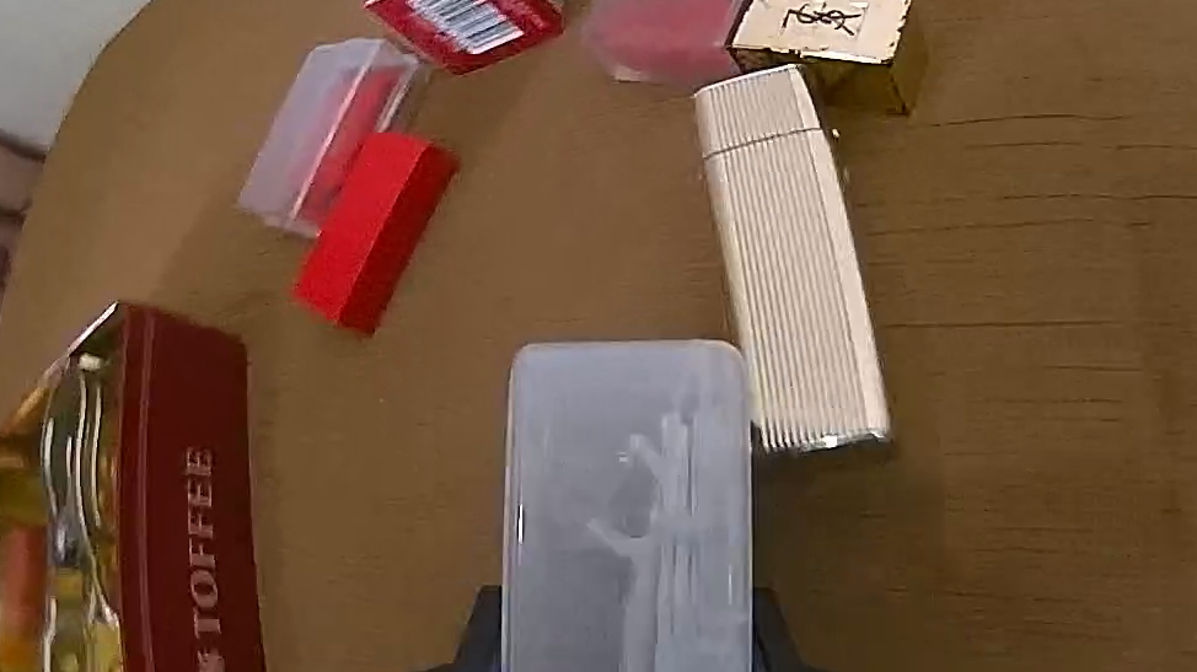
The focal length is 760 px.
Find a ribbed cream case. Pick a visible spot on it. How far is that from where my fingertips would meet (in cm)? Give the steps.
Where the fingertips would meet: pixel (630, 627), depth ≈ 12.9 cm
Ribbed cream case: pixel (792, 272), depth ≈ 13.8 cm
Forward = object depth − fingertip depth = 13.8 − 12.9 = 0.9 cm
Right of the fingertips ≈ 3.0 cm
Down from the fingertips ≈ -6.4 cm
Distance = √(forward² + right² + down²) = √(0.9² + 3.0² + (-6.4)²) = 7.1 cm
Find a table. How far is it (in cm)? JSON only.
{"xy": [1185, 444], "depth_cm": 11.0}
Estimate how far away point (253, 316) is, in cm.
25.7
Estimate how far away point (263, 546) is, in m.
0.23
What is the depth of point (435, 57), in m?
0.21
